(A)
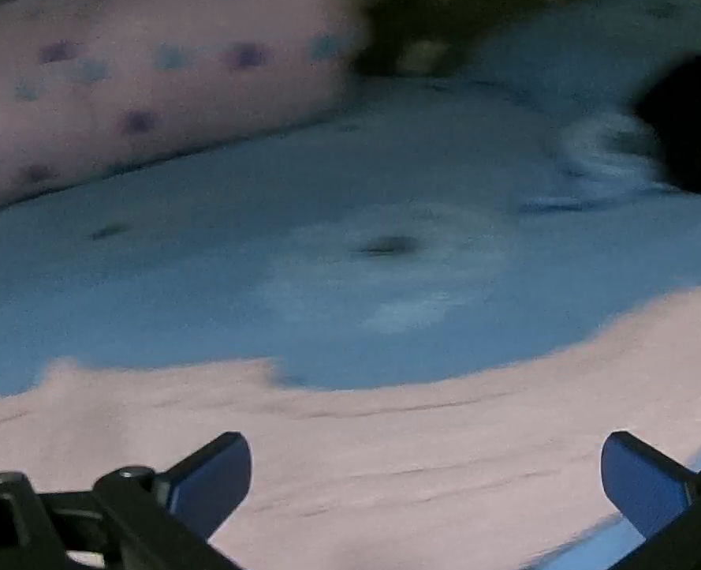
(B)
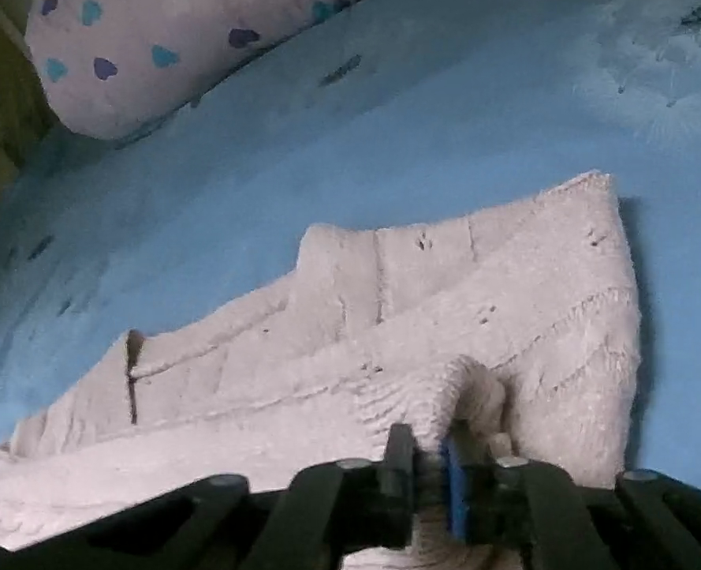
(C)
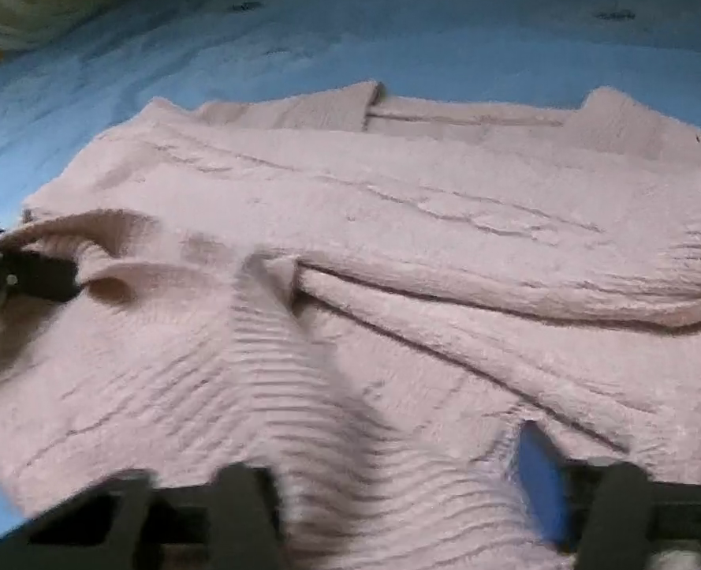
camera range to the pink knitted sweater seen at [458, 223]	0.219 metres
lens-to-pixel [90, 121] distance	0.555 metres
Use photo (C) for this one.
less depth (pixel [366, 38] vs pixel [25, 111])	pixel [366, 38]
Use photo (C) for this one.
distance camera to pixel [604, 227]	0.190 metres
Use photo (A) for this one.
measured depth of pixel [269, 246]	0.463 metres
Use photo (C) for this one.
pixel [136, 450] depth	0.146 metres
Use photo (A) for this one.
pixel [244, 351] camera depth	0.336 metres
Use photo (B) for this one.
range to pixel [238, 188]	0.456 metres
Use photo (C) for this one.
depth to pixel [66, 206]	0.292 metres
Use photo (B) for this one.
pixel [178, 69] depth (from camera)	0.785 metres
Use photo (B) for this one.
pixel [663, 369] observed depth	0.149 metres
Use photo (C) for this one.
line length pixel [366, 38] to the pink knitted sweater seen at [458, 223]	0.414 metres
